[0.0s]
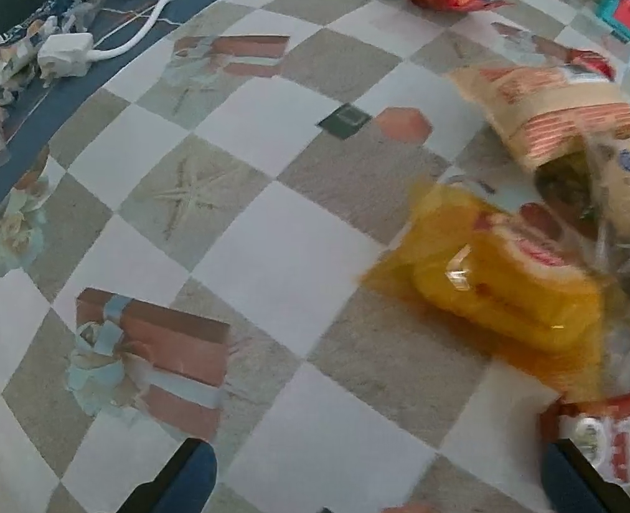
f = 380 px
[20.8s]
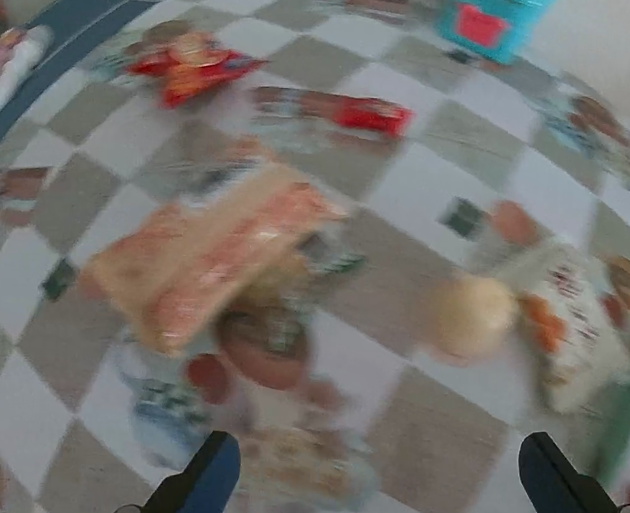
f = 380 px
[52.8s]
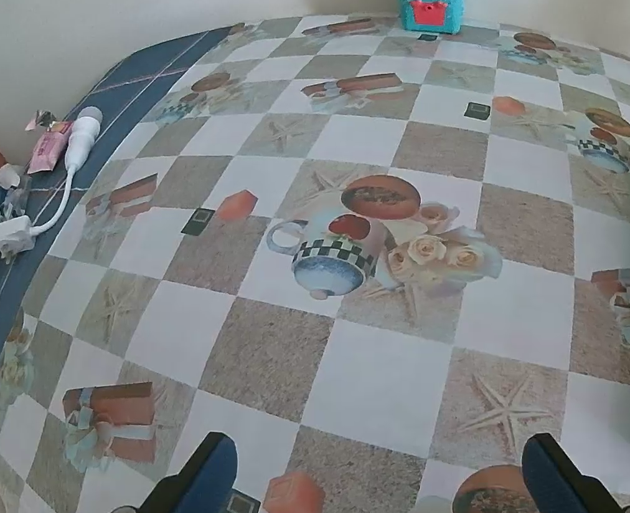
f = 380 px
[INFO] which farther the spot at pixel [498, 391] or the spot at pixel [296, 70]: The spot at pixel [296, 70].
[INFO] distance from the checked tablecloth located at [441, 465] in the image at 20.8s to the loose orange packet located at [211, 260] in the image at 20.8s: 14 centimetres.
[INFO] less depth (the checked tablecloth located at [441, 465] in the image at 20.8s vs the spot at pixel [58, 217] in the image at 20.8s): The checked tablecloth located at [441, 465] in the image at 20.8s.
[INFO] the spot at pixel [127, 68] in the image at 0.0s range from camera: 25 centimetres.
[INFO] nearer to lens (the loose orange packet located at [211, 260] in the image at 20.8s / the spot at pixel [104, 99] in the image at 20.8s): The loose orange packet located at [211, 260] in the image at 20.8s.
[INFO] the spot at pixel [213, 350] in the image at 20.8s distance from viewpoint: 18 centimetres.
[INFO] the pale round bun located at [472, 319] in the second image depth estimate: 15 centimetres.
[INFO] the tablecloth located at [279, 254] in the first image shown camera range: 17 centimetres.
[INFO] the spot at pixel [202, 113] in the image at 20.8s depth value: 25 centimetres.
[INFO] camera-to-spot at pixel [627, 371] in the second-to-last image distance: 17 centimetres.
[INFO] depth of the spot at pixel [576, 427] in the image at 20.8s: 16 centimetres.
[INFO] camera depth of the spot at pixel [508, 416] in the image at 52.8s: 16 centimetres.
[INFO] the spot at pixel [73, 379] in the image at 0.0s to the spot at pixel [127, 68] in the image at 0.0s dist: 23 centimetres.
